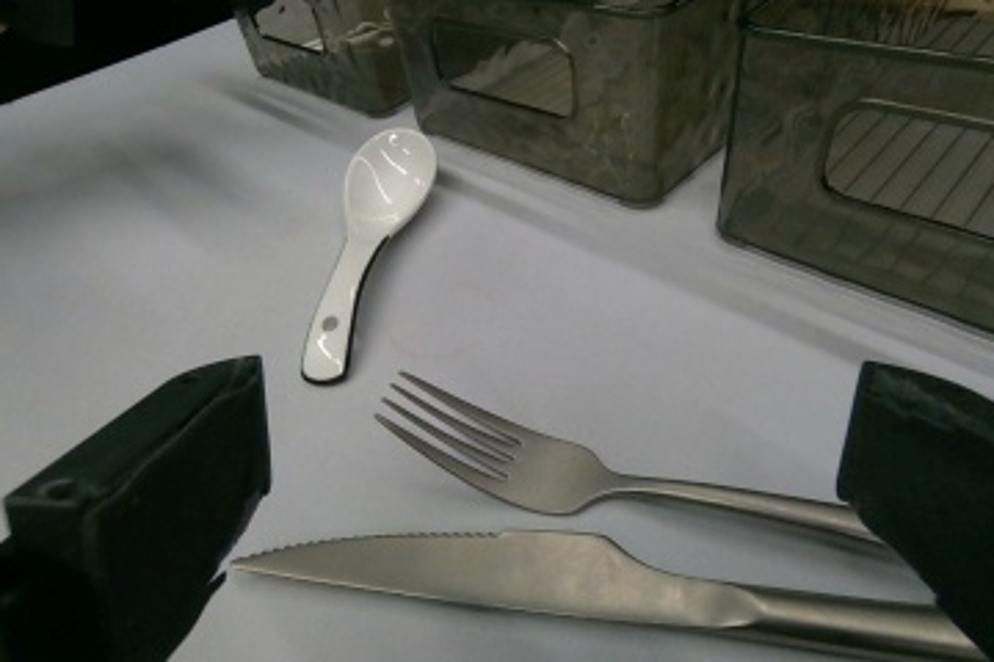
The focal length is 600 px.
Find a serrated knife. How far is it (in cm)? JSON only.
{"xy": [553, 572], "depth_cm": 14.5}
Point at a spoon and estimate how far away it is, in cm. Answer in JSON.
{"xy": [396, 164], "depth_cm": 26.8}
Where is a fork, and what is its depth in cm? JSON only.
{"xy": [528, 467], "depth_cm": 16.6}
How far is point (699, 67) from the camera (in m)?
0.224
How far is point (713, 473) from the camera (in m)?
0.156
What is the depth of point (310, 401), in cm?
19.9
